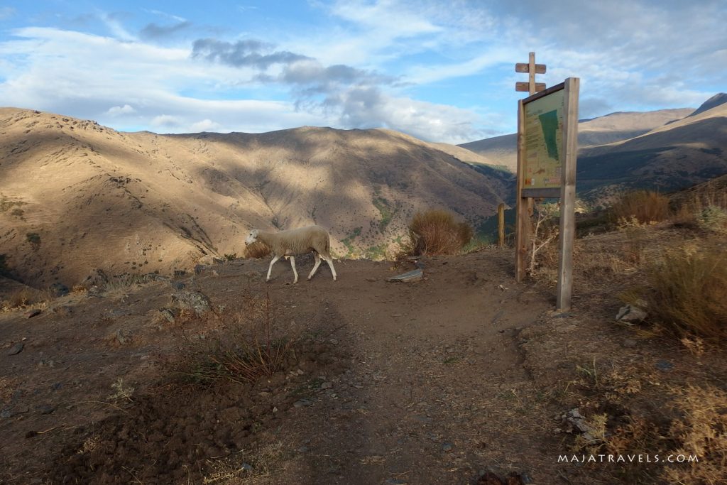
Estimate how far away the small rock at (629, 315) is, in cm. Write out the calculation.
Edge pixels: (618, 310), (646, 317)
Real size: about 31.1 cm
Size in pixels = sqrt((646 - 618)^2 + (317 - 310)^2) = 29 px
Focal length: about 400 px
Distance from the camera = focal length * real size / size in pixels = 400 * 31.1 / 29 = 429.0 cm
